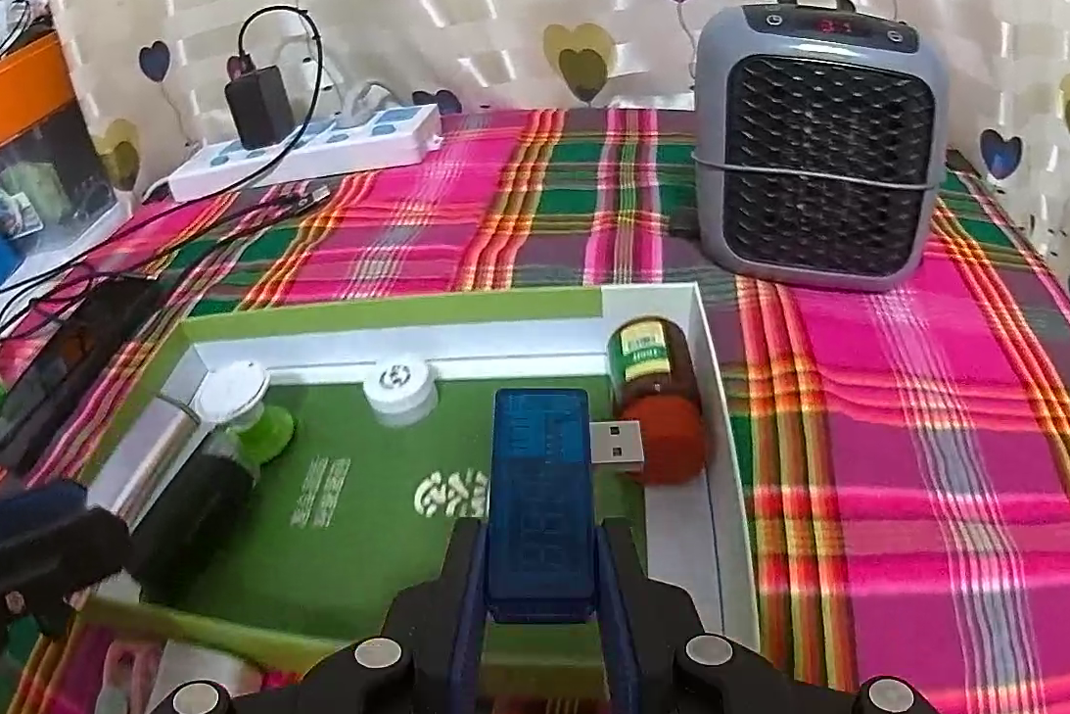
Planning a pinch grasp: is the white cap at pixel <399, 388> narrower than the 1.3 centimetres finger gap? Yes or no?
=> No.
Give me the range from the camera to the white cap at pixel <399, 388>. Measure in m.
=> 0.226 metres.
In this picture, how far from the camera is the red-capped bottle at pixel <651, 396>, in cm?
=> 19.4 centimetres.
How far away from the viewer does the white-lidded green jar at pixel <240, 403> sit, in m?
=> 0.211 metres.
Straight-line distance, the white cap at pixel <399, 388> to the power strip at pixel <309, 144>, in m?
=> 0.320 metres.
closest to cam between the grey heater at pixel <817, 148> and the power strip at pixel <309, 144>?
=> The grey heater.
